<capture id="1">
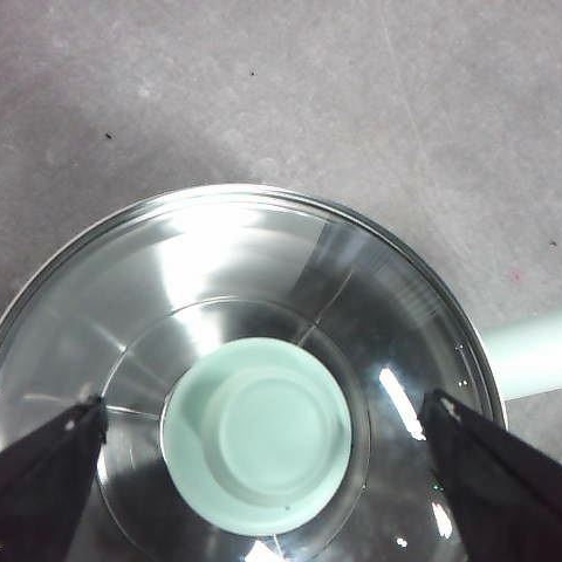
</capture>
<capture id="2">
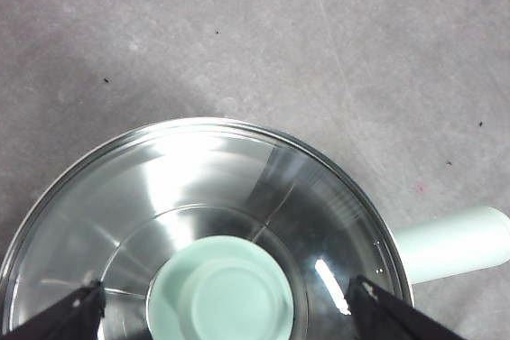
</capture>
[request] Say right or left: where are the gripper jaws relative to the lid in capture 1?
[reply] Right
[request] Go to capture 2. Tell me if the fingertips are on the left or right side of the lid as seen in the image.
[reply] Right
